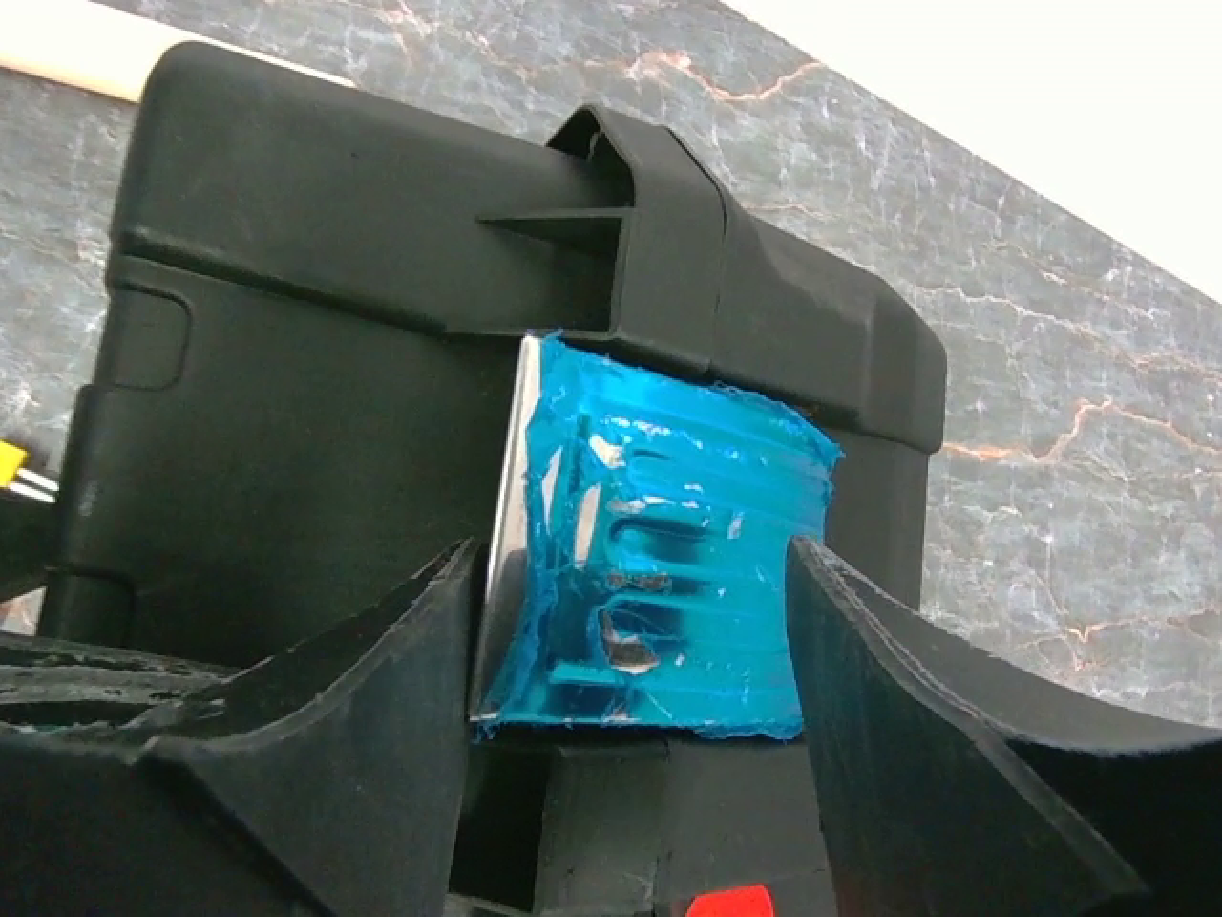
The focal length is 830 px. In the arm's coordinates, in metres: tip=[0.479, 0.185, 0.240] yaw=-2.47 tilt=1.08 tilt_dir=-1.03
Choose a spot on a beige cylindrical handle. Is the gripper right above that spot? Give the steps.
Beige cylindrical handle: pixel (73, 42)
Spot straight below the gripper: (638, 556)
Error right in the picture ≈ -0.192 m
Error up in the picture ≈ 0.220 m
Picture right, in the arm's axes = (cos(yaw), sin(yaw)) = (cos(-2.47), sin(-2.47)) = (-0.783, -0.622)
Picture up, in the arm's axes = (-sin(yaw), cos(yaw)) = (0.622, -0.783)
Move = error right · picture right + error up · picture up = -0.192 · (-0.783, -0.622) + 0.220 · (0.622, -0.783) = (0.287, -0.053) m
Target = tip + move = (0.479, 0.185) + (0.287, -0.053) = (0.766, 0.132) m
Length of the move = √(0.287² + (-0.053)²) = 0.292 m
Lined up (within 0.02 m)? 0.292 ≥ 0.02, so no
